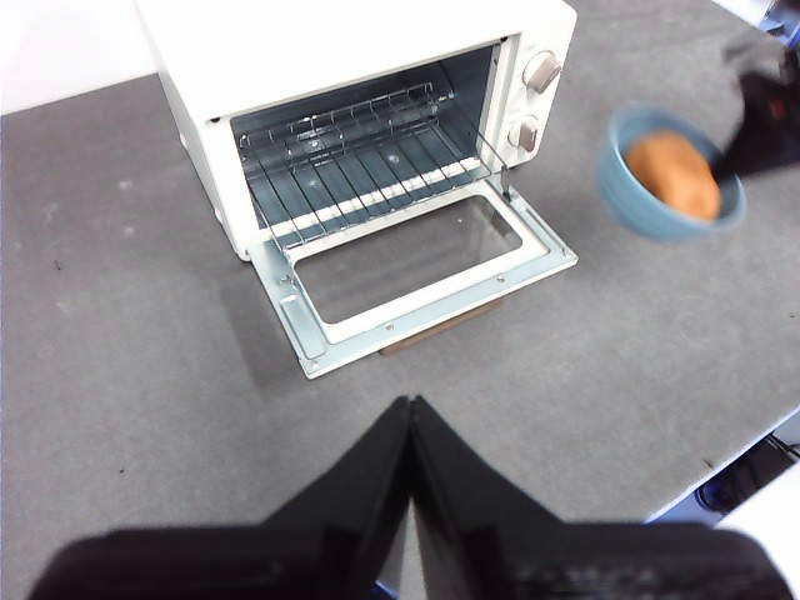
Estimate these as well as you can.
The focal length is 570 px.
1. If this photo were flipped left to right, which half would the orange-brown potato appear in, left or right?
left
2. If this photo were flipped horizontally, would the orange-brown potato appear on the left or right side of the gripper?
left
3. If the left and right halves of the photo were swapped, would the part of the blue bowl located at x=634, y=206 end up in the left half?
yes
